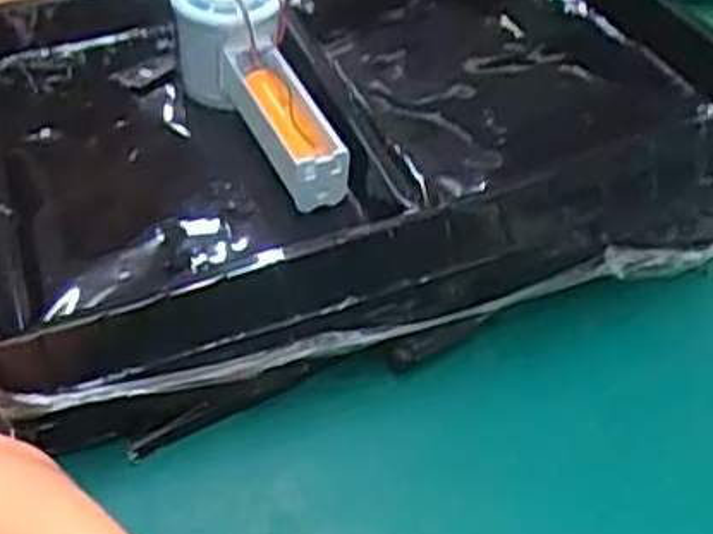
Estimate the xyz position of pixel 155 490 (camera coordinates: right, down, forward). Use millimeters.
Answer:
(-83, 92, 407)

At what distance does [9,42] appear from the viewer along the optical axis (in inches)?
22.26

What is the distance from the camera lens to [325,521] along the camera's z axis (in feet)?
1.297

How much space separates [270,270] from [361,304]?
4.6 cm

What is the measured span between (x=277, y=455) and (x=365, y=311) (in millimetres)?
72

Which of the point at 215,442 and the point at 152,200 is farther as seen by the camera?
the point at 152,200

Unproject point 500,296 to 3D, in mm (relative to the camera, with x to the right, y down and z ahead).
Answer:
(65, 13, 455)

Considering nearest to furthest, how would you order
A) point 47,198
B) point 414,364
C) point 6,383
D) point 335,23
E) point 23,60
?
point 6,383
point 414,364
point 47,198
point 23,60
point 335,23

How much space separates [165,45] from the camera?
1.907ft

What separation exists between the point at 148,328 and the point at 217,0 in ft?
0.675

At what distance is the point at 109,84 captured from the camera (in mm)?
549

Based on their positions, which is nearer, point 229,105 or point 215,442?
point 215,442

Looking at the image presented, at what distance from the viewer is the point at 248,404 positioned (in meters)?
0.433

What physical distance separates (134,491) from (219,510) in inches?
1.51

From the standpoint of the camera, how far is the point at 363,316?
43.2 centimetres

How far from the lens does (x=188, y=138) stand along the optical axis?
54.8 cm

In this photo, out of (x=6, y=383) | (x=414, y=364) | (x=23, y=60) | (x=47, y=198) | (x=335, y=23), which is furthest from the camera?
(x=335, y=23)

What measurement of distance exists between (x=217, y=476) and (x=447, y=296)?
127 mm

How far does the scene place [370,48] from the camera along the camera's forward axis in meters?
0.588

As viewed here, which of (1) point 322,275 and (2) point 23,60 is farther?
(2) point 23,60

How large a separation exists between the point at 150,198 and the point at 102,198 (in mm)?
25

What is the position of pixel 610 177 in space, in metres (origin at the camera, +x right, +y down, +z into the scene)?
(0.115, -0.040, 0.456)

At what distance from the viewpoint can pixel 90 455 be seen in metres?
0.419
